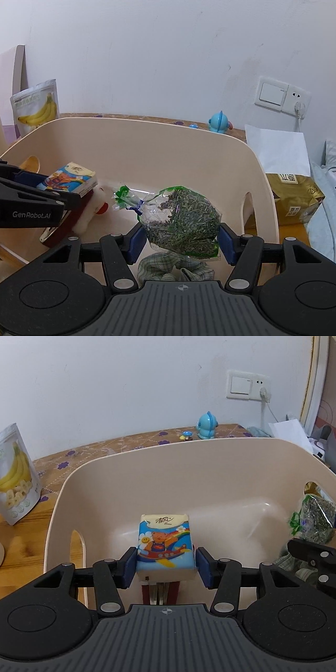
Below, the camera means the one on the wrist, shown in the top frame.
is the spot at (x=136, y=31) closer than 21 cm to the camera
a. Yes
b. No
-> b.
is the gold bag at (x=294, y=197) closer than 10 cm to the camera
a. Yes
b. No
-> b.
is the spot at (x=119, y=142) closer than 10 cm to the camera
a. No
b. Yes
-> a.
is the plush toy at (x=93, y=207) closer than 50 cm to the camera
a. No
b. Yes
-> b.
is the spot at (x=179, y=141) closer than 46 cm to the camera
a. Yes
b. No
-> a.
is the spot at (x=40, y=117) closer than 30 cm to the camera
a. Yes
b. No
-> b.
